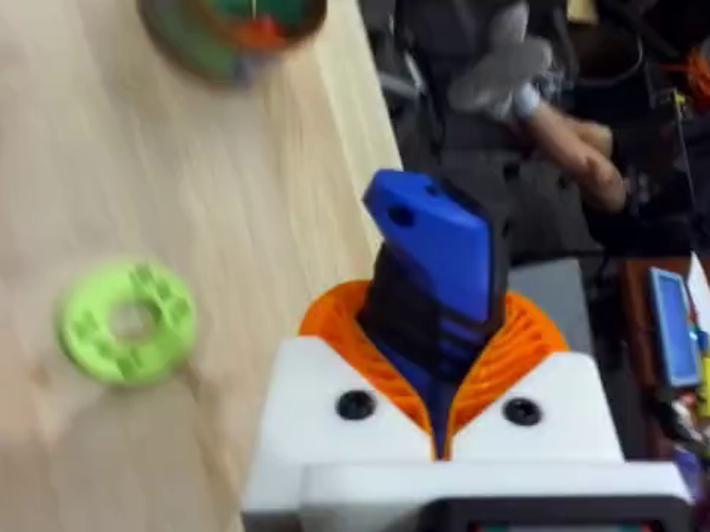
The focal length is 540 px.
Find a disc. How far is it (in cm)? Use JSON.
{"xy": [126, 321], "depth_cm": 38.2}
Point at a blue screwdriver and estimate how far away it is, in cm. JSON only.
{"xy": [431, 274], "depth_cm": 15.8}
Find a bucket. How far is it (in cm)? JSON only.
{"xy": [238, 22], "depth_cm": 42.5}
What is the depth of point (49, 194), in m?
0.375
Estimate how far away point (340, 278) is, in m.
0.548
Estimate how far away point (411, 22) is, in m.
1.453
